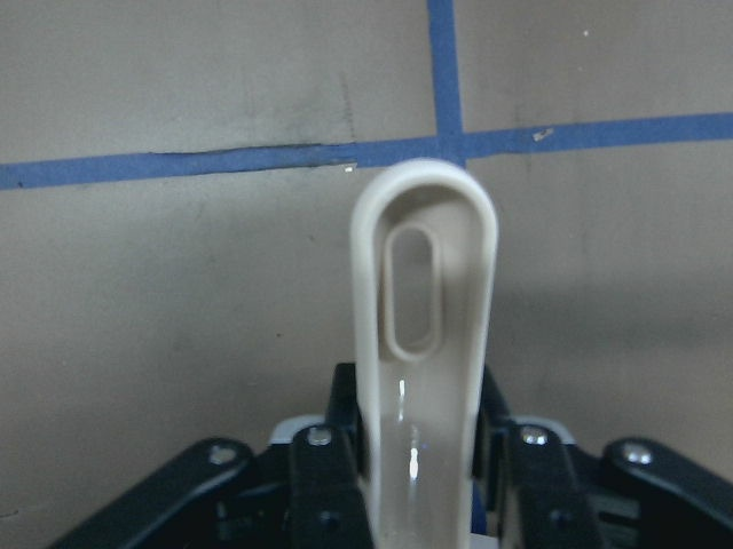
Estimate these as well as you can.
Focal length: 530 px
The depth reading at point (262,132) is 20.6 cm.
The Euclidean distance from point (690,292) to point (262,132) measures 17.7 cm.
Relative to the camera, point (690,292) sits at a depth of 20.6 cm.
